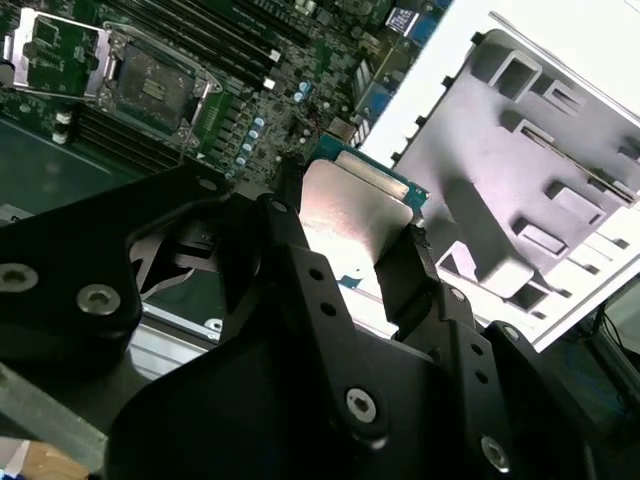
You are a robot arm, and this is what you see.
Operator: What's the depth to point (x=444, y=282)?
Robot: 0.12 m
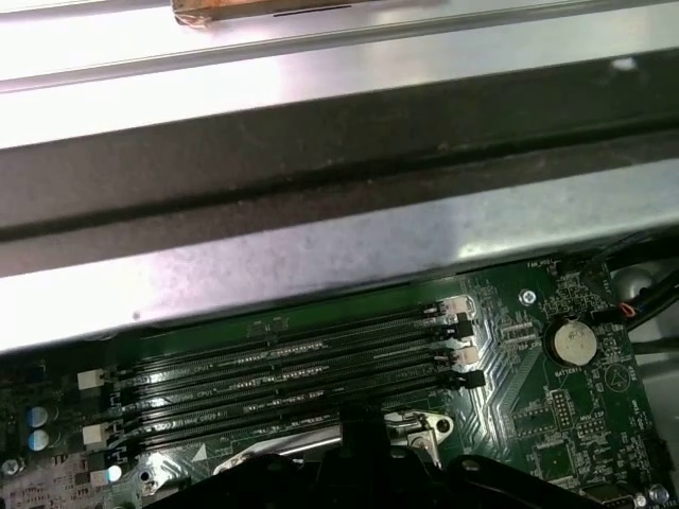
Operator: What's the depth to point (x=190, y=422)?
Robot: 0.17 m
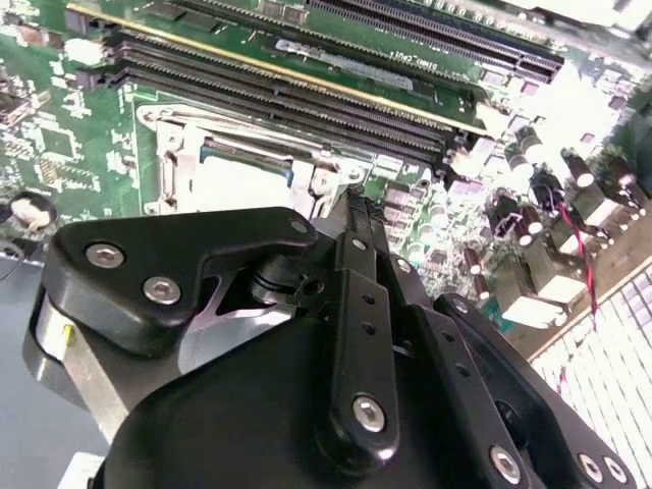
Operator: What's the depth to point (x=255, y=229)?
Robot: 0.10 m
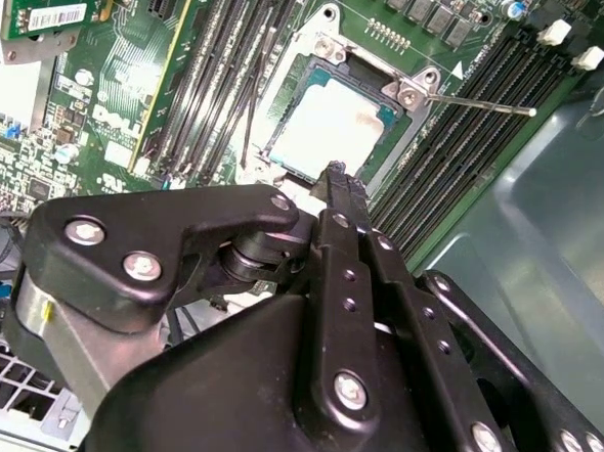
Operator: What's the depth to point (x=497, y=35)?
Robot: 0.18 m
